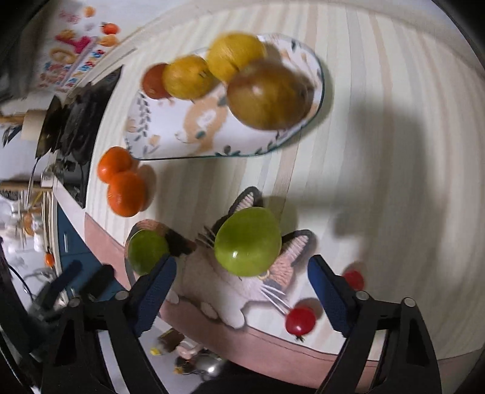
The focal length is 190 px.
camera-to-small red tomato at (300, 322) distance (cm) ... 14.1
camera-to-round brown fruit at (152, 84) distance (cm) ... 18.2
the apple at (248, 240) breadth (cm) ... 5.8
the apple at (248, 240) to the round brown fruit at (152, 84) dist (cm) ... 22.1
